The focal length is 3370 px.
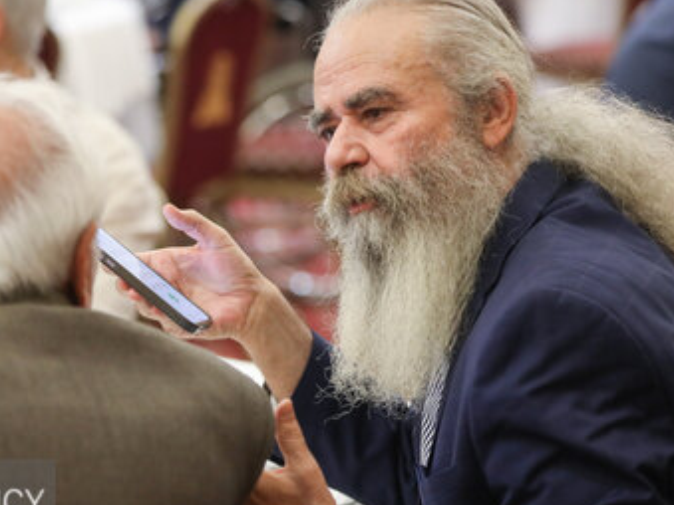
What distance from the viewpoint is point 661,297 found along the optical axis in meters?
3.70

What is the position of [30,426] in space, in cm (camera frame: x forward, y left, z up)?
(304, 28, -16)

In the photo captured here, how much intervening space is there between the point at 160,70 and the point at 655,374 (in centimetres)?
962

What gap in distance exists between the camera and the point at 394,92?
401 cm

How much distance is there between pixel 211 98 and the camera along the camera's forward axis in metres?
10.0

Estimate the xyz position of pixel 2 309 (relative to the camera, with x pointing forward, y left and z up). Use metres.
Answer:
(3.14, 0.31, -0.05)

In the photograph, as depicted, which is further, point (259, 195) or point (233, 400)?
point (259, 195)

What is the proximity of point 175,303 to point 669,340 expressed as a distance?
2.33ft

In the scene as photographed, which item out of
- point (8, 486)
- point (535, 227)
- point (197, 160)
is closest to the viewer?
point (8, 486)

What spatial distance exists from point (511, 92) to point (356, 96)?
0.62ft

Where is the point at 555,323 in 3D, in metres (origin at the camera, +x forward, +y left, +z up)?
(3.57, -0.23, -0.07)

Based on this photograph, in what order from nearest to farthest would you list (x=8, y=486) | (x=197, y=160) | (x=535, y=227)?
(x=8, y=486) → (x=535, y=227) → (x=197, y=160)

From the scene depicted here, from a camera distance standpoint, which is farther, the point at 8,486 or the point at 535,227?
the point at 535,227

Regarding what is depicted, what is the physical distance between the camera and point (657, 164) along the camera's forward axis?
4113 mm

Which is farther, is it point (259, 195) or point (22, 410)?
point (259, 195)

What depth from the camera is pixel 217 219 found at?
11455 millimetres

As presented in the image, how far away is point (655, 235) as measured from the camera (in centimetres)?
405

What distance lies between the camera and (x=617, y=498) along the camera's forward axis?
3.44 meters

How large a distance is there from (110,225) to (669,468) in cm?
302

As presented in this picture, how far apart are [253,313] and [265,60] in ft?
28.7

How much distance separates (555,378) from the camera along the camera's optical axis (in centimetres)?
353

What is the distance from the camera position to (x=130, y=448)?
10.1 feet

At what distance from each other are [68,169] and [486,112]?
92 cm
